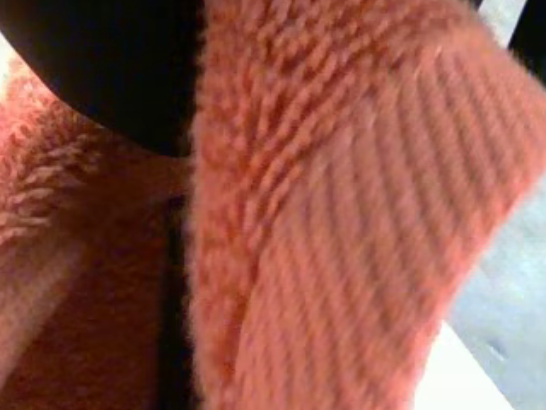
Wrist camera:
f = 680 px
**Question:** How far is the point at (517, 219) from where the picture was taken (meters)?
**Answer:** Approximately 0.524 m

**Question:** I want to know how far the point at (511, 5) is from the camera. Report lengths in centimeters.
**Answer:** Approximately 47.5 cm

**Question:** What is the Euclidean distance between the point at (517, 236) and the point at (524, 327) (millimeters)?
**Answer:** Approximately 78 mm

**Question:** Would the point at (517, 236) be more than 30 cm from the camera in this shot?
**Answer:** Yep

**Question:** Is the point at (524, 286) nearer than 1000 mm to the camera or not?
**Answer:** Yep

